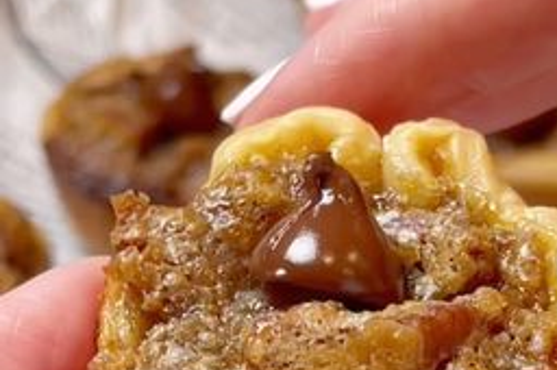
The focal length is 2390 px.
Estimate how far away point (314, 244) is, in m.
0.217
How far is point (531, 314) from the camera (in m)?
0.223
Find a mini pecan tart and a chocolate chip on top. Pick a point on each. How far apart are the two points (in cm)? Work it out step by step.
Mini pecan tart: pixel (340, 327), depth: about 21.6 cm
Chocolate chip on top: pixel (329, 247), depth: about 21.6 cm
Offset across the image: about 0.7 cm
Depth offset = 21.6 - 21.6 = 0.0 cm
Straight-line distance = sqrt(offset across the image^2 + depth offset^2) = sqrt(0.7^2 + 0.0^2) = 0.7 cm
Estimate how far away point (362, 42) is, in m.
0.269
